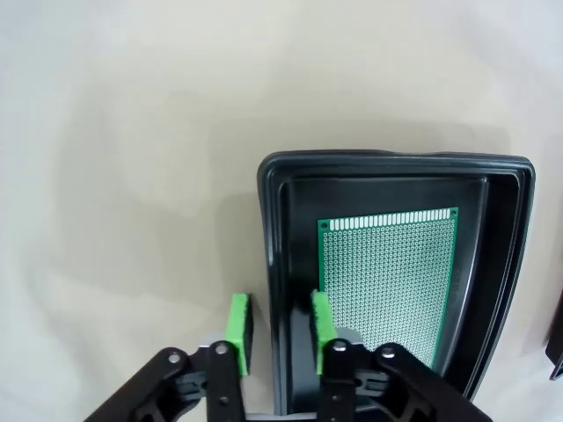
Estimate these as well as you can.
Q: Need depth of the green BCB at [391, 282] from the camera. Answer in millimetres. Return JSON.
A: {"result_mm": 166}
Q: Need depth of the surface at [476, 212] from the camera. Answer in millimetres. Return JSON.
A: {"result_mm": 155}
Q: Next, the distance between the surface at [422, 25] and the surface at [403, 176]. Answer in millimetres. Return JSON.
A: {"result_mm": 81}
Q: How far away from the viewer does the surface at [403, 176] sit in millimetres? Return JSON.
A: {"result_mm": 142}
Q: What distance is the surface at [422, 25] from the camera at in millimetres? Return JSON.
A: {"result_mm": 131}
Q: how far is it the surface at [419, 189] to the green BCB at [391, 282]
Answer in millimetres. Return JSON.
A: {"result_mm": 55}
